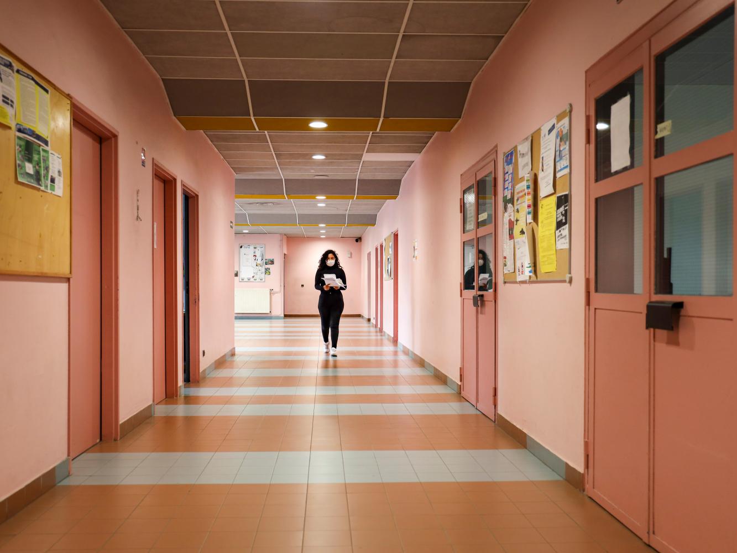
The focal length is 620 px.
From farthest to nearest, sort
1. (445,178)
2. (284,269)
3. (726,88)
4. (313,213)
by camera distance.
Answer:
(284,269) → (313,213) → (445,178) → (726,88)

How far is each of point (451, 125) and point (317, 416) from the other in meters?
3.33

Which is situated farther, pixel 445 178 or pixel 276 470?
pixel 445 178

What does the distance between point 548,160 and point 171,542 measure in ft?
9.55

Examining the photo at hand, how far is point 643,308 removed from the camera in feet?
8.69

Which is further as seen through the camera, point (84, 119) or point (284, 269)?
point (284, 269)

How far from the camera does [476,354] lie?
5.62 metres

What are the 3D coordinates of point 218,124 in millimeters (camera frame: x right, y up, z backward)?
(-1507, 1533, -6273)

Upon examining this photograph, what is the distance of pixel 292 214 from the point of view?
16178mm

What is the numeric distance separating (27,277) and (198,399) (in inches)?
124

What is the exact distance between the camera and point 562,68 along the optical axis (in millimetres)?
3643

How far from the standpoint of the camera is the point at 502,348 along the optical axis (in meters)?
4.83

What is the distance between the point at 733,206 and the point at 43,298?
10.6 ft

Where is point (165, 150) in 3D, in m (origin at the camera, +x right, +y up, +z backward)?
(-1.88, 1.17, -5.78)

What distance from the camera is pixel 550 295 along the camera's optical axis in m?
3.78

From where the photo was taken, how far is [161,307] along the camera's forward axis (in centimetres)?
600

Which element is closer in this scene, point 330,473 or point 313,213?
point 330,473

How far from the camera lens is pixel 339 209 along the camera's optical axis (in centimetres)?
1485

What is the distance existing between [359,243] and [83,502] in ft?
67.5

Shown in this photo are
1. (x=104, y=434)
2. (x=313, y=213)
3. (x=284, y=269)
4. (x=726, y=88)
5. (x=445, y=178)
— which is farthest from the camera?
(x=284, y=269)

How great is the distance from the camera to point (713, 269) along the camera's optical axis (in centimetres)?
220

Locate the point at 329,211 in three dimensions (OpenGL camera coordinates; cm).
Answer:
(-96, 159, -1524)

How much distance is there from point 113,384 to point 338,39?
3.03 metres
